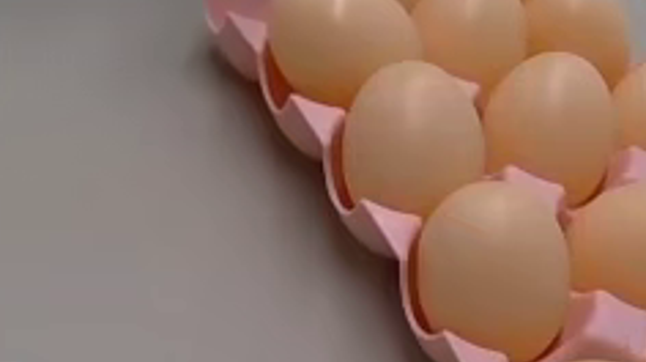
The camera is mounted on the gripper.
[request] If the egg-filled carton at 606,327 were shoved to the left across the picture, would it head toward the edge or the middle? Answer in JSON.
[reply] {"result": "the middle"}
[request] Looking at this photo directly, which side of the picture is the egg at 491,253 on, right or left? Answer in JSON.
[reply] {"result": "right"}
